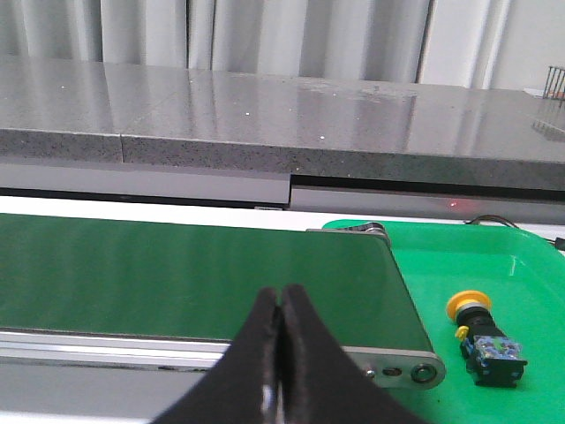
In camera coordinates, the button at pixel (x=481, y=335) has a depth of 13.9 inches.
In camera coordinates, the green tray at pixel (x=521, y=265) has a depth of 20.1 inches.
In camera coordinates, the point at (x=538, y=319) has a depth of 16.8 inches.
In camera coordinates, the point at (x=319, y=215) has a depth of 23.8 inches.
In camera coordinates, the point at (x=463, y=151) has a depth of 23.7 inches.
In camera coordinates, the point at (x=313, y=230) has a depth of 16.4 inches.
